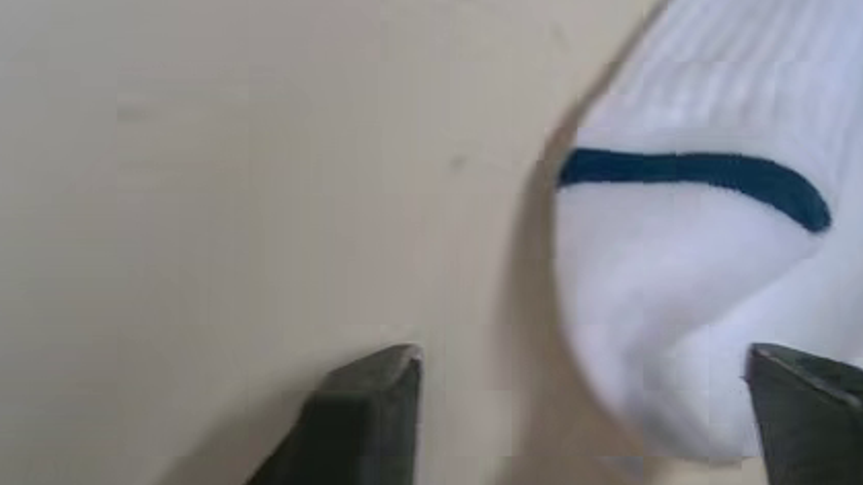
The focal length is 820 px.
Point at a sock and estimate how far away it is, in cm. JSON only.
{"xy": [701, 173], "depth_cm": 11.2}
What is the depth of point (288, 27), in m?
0.11
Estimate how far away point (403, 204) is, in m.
0.11
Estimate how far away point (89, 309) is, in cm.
8.9
